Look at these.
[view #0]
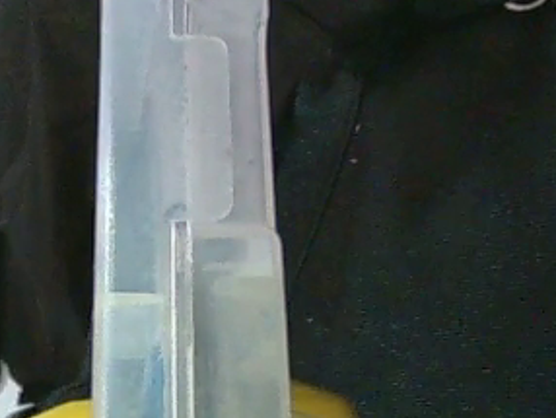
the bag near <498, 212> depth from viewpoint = 8.5 inches
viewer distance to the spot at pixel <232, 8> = 2.9 inches
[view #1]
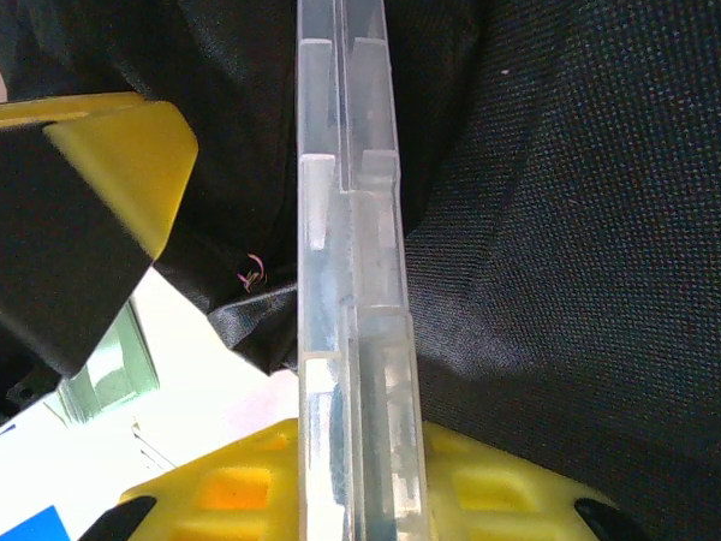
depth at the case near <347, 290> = 2.7 inches
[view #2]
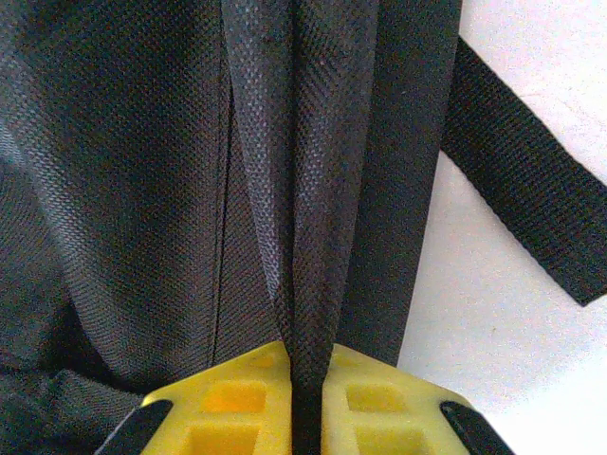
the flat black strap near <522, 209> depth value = 4.4 inches
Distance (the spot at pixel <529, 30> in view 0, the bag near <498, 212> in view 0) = 2.0 inches
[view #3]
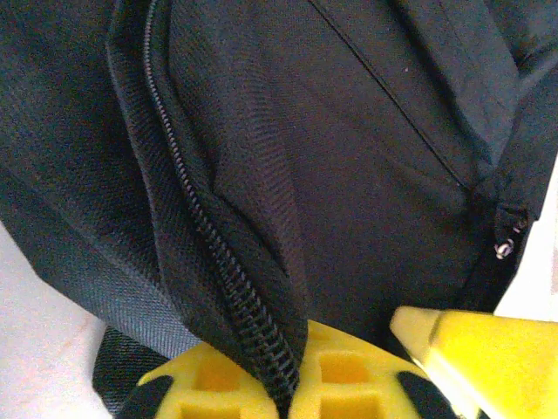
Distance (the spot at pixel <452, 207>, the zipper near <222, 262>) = 9.2 inches
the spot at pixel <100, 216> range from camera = 4.0 inches
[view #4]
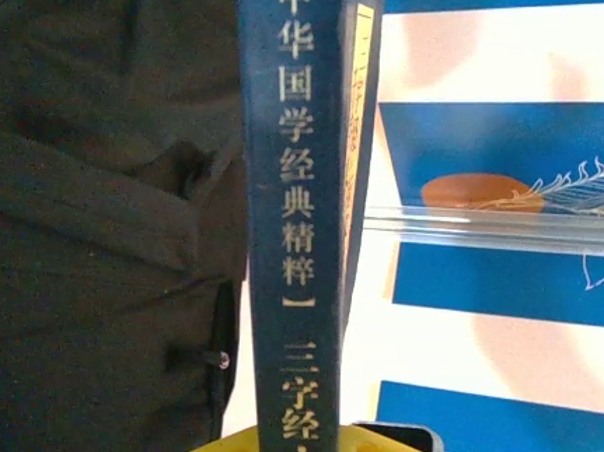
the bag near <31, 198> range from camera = 9.6 inches
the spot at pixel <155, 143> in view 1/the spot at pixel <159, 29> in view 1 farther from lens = The spot at pixel <159, 29> in view 1
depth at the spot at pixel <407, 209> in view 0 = 9.3 inches
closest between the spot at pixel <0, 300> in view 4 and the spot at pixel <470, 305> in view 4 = The spot at pixel <0, 300> in view 4
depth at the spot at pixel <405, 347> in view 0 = 9.2 inches
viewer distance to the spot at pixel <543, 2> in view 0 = 8.2 inches
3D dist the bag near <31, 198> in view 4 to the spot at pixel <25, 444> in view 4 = 4.4 inches
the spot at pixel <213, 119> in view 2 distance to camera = 4.0 inches
